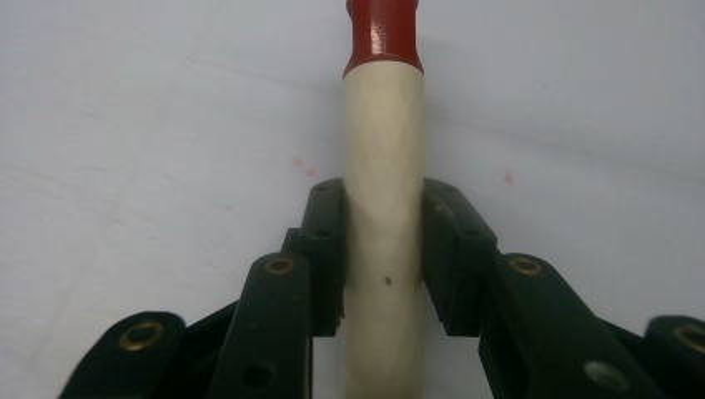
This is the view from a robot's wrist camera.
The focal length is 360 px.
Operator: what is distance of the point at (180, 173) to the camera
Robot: 13.8 cm
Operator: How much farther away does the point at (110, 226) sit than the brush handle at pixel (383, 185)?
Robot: 4.0 cm
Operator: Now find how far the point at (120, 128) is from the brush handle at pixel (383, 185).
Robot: 11.7 cm
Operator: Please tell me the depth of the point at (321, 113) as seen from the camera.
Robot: 14.1 cm
